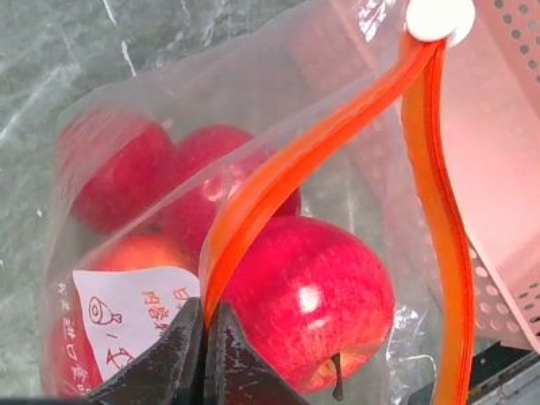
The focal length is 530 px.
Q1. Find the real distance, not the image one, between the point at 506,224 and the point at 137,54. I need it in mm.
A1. Close to 333 mm.

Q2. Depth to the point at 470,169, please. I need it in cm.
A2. About 46.0 cm from the camera.

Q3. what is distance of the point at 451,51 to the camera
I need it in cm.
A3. That's 47.5 cm.

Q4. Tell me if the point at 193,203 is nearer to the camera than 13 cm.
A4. No.

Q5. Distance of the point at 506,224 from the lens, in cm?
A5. It's about 46.6 cm away.

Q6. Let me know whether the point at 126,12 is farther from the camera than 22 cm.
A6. Yes.

